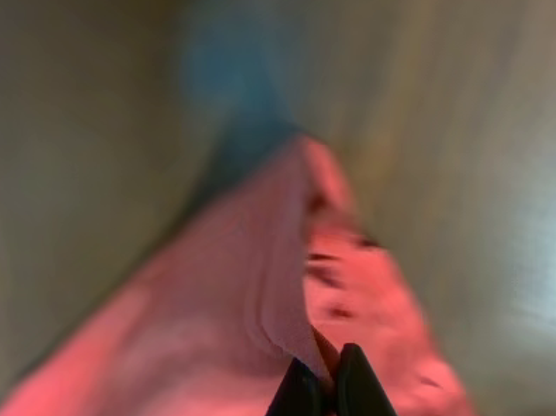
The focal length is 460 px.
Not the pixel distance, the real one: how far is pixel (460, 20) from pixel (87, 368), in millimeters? Somewhere around 288 mm.
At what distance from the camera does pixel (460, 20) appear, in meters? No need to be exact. Somewhere near 0.17 m.
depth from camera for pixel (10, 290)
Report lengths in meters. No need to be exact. Close to 0.31 m.
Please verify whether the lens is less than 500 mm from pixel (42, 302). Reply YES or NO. YES
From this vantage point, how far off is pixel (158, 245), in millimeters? 256 mm.
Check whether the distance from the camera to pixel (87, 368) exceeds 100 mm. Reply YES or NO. YES
